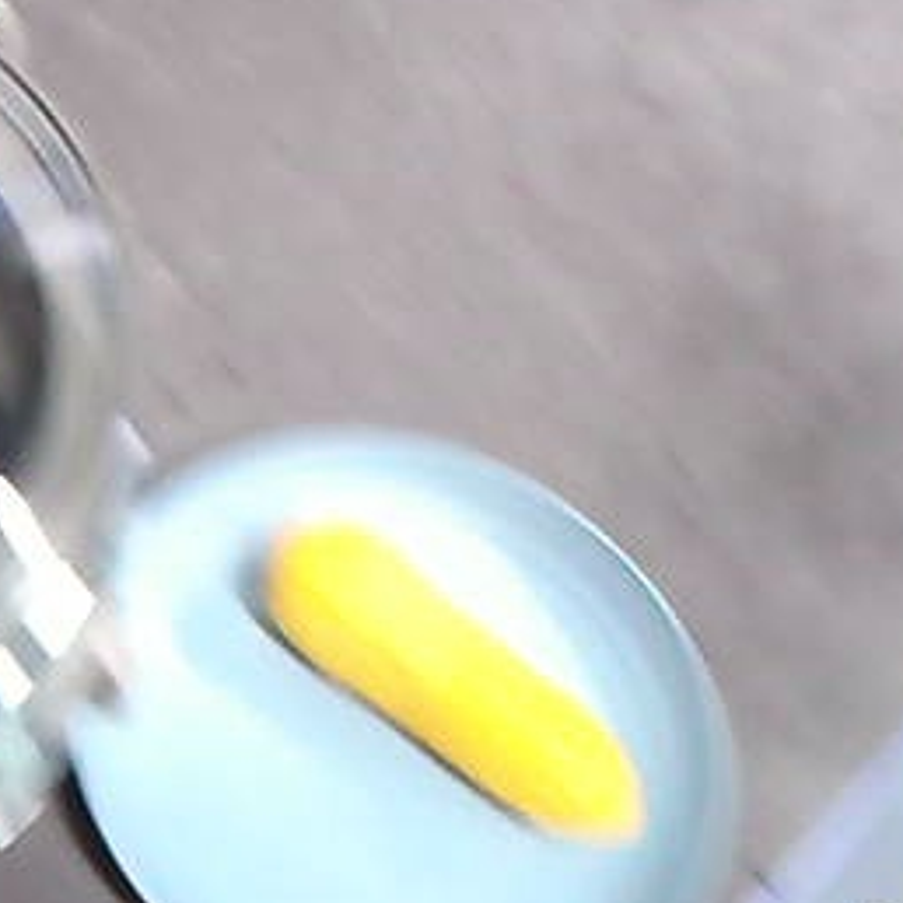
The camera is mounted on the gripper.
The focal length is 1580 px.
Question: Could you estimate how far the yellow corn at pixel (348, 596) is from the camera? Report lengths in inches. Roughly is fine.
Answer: About 18 in from the camera.

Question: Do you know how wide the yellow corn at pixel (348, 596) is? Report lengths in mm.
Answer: Around 37 mm across.

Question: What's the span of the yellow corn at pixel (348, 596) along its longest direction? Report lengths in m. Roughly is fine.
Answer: I make the yellow corn at pixel (348, 596) about 0.13 m.

